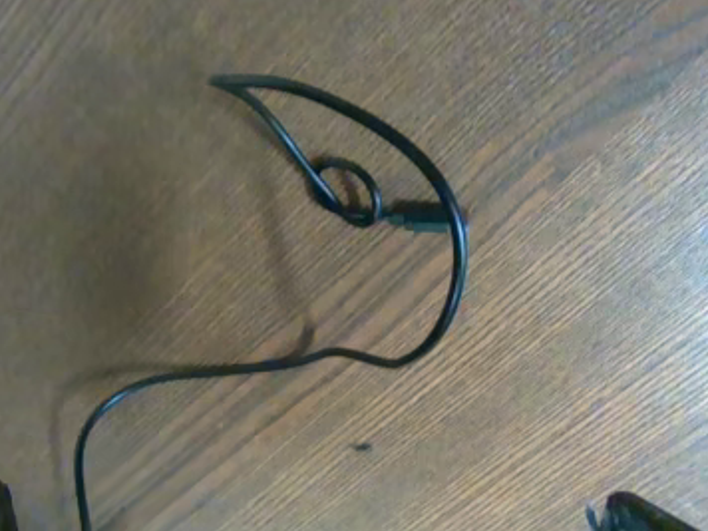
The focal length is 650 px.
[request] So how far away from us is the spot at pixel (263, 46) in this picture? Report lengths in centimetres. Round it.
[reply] The camera is 25 cm from the spot at pixel (263, 46).
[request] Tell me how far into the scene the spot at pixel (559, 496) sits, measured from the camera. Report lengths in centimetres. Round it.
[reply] Close to 25 cm.
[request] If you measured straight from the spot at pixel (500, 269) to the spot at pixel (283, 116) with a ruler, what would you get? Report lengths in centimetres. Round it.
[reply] Roughly 10 cm.
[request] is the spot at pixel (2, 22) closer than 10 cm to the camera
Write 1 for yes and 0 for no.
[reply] 0
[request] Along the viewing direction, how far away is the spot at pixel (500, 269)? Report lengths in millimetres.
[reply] Its depth is about 243 mm.
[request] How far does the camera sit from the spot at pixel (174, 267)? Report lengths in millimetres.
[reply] Depth: 262 mm.
